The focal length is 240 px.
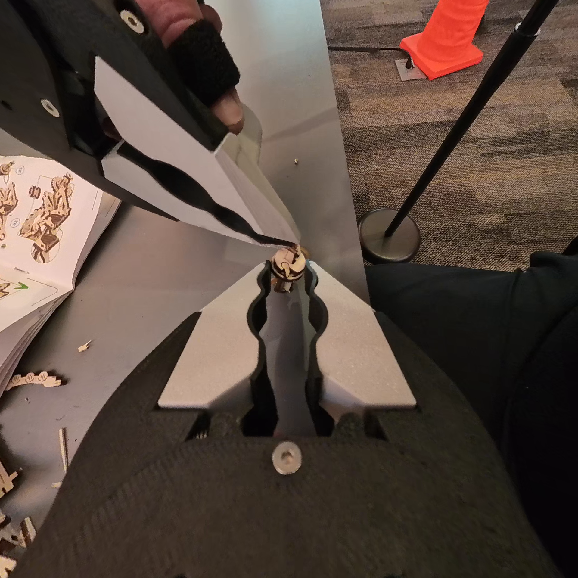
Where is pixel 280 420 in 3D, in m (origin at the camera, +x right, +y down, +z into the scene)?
(-0.005, 0.078, 0.144)

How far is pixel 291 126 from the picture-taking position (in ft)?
0.707

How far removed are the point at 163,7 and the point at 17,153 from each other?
24.5 centimetres

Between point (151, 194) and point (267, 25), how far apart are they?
0.275 meters

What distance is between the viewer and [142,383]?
68mm

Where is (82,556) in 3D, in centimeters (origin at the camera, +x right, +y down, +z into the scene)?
(-3.2, 4.2, 3.8)

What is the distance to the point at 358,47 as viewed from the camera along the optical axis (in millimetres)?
1270

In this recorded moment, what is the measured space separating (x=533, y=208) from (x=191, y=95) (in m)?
1.331

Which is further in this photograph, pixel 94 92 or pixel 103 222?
pixel 103 222

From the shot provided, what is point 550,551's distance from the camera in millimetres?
122

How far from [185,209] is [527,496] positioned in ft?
0.805

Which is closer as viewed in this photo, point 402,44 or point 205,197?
point 205,197

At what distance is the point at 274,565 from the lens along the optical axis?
37 millimetres

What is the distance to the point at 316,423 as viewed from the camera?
0.467 feet

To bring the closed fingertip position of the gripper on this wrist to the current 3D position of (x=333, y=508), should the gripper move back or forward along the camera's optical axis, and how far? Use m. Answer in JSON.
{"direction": "back", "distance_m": 0.109}

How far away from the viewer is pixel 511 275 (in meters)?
0.219

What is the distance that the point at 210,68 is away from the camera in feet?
0.304

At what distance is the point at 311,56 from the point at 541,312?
303 millimetres

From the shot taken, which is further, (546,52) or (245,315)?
(546,52)

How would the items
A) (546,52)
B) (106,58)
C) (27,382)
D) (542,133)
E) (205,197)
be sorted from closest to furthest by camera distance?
(106,58), (205,197), (27,382), (542,133), (546,52)

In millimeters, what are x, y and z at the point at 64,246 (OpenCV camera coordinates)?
(-162, -30, 175)

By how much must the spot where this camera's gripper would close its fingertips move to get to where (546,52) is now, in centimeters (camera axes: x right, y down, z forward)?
(129.5, -117.7, 107.0)

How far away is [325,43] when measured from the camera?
0.247 m

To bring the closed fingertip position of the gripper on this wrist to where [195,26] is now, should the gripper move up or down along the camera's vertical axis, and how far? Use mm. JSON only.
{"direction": "up", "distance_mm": 79}

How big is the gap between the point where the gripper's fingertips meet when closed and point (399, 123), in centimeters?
130.4

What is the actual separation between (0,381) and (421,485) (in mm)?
226

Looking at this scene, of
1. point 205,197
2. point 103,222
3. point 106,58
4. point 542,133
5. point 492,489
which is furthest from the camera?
point 542,133
